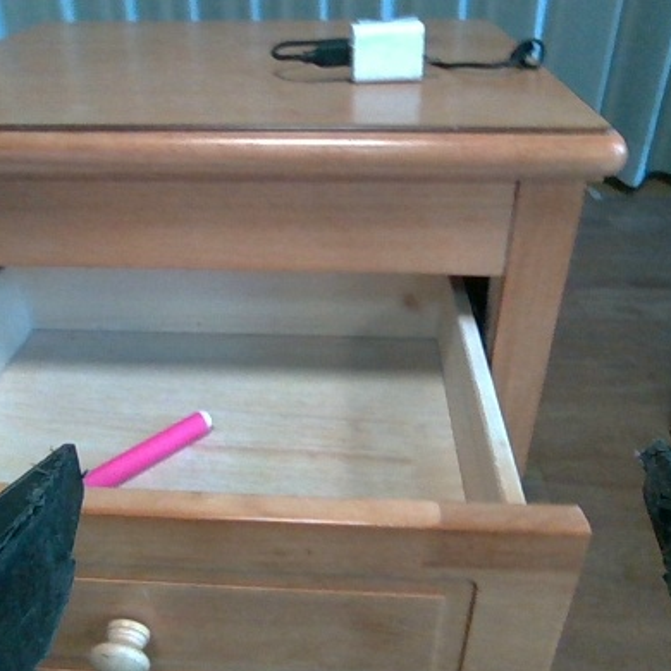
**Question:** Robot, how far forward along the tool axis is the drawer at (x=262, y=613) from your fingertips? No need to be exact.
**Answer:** 104 millimeters more.

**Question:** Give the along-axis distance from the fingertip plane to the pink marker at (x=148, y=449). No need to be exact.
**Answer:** 246 millimeters or so.

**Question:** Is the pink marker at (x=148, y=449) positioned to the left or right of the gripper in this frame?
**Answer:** The answer is left.

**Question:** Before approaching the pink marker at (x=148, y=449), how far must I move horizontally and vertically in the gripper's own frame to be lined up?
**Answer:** In the gripper frame, pointing the fingers straight at the pink marker at (x=148, y=449) calls for a shift of 99 millimeters to the left and 216 millimeters down.

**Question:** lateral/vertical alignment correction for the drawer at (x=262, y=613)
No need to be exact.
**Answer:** Move 22 millimeters to the left and 178 millimeters down.

